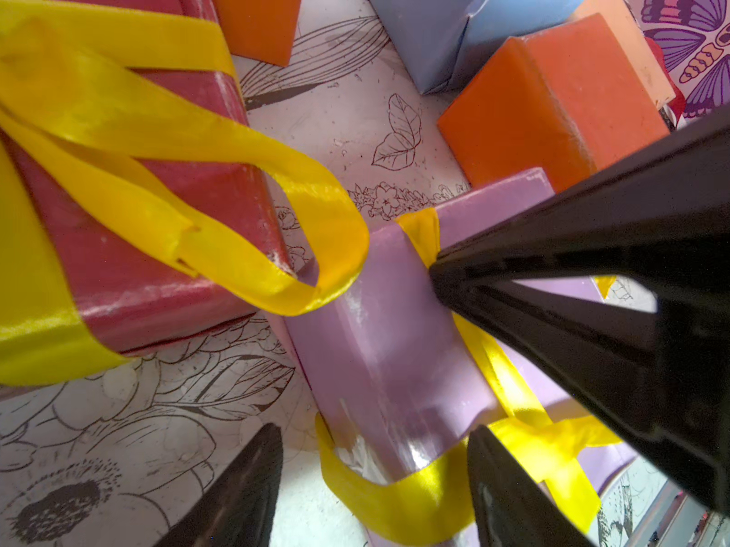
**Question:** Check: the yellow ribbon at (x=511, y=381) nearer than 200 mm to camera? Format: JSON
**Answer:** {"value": true}

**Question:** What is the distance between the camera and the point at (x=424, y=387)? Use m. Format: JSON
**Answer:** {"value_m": 0.096}

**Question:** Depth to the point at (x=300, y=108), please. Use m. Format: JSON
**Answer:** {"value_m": 0.196}

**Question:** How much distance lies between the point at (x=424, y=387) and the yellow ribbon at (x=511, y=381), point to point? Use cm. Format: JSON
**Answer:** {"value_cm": 3.3}

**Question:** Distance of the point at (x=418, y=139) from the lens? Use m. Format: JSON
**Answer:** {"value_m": 0.230}

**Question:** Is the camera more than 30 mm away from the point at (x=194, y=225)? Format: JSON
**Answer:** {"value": true}

